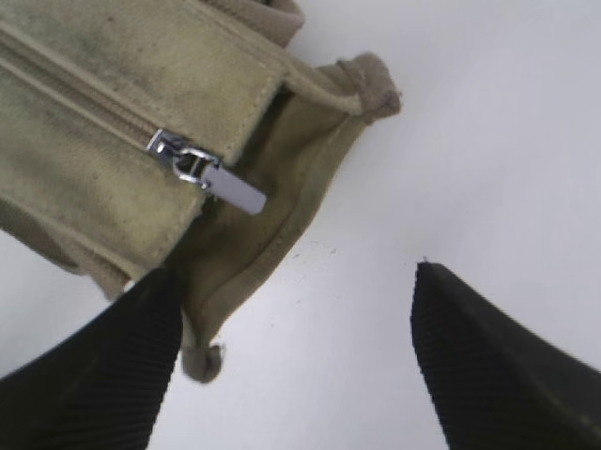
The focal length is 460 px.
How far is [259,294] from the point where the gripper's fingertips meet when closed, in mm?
209

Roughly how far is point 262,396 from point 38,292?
0.177m

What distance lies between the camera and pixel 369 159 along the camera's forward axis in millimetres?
311

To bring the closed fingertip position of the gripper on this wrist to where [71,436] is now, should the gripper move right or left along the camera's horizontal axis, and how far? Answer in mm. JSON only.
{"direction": "left", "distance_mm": 31}

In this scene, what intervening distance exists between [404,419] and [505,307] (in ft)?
0.353

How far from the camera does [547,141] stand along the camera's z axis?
0.305 metres

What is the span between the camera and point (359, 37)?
302 mm

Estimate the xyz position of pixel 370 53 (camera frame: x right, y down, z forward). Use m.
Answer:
(0.044, -0.101, 0.301)

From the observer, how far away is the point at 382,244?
317 millimetres

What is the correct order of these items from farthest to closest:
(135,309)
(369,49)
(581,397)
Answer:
(369,49)
(135,309)
(581,397)

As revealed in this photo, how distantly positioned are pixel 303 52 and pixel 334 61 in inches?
0.84

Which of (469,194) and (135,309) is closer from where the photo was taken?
(135,309)

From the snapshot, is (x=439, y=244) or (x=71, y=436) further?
(x=439, y=244)

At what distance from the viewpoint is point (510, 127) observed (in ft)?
1.000

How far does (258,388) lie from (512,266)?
19.7cm

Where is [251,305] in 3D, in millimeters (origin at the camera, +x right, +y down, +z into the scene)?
(-36, 69, 326)

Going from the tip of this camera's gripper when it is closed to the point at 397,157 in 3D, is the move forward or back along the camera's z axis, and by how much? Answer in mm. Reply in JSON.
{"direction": "forward", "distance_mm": 189}

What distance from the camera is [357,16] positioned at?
11.82 inches

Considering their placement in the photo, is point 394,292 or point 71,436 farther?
point 394,292

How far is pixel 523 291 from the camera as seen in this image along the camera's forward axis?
1.042 ft

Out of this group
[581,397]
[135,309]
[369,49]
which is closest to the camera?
[581,397]

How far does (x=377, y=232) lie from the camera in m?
0.317

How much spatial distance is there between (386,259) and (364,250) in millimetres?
16

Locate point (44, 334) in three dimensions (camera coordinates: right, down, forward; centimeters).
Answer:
(-18.6, 9.1, 33.5)

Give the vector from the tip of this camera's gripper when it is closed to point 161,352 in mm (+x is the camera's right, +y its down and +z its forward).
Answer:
(-31, 7, -16)

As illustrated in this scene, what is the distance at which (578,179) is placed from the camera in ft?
1.008

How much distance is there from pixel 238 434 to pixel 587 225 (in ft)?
0.930
